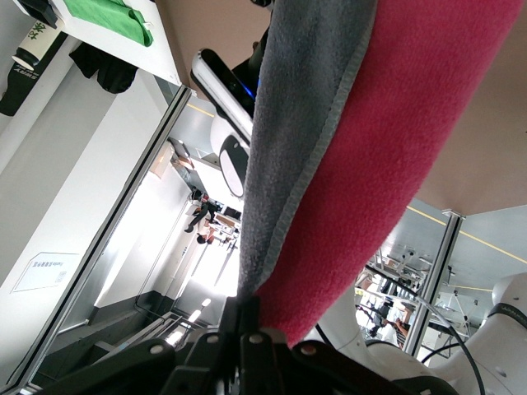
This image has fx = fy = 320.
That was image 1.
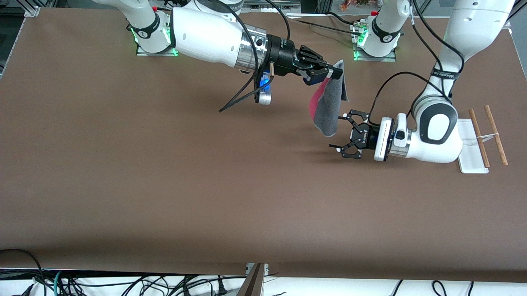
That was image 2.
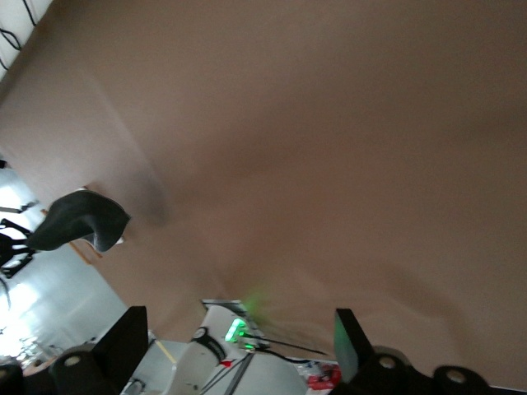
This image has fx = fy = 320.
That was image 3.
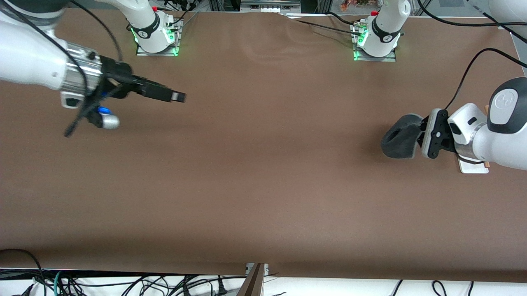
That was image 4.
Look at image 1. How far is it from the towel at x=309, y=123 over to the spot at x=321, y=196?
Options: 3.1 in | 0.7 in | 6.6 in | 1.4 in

1.4 in

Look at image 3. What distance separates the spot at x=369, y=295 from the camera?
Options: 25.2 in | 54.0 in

25.2 in

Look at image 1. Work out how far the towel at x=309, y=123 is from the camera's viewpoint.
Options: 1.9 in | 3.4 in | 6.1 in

6.1 in

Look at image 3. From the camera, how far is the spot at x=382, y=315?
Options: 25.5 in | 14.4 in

25.5 in

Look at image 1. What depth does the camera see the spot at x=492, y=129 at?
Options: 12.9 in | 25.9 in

25.9 in

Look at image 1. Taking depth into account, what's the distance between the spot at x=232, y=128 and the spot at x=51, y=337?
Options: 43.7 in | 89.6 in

43.7 in

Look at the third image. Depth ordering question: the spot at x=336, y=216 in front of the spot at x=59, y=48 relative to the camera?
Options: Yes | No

Yes

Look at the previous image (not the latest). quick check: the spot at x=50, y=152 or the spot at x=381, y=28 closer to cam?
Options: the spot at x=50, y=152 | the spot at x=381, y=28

the spot at x=381, y=28

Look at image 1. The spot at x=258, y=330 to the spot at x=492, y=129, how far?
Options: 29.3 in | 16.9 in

29.3 in

